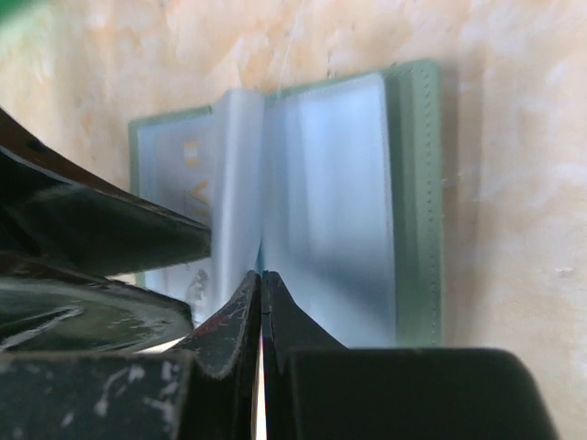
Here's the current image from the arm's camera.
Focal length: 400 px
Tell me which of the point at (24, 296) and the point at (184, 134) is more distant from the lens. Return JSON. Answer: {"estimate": "point at (184, 134)"}
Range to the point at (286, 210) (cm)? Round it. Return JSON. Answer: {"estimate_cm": 16}
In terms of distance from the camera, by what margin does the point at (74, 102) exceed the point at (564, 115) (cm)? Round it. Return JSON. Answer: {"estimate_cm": 12}
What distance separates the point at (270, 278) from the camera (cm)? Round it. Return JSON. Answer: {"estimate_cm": 13}
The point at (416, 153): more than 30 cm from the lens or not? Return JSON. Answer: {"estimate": false}
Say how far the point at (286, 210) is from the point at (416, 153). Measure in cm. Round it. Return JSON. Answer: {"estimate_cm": 5}
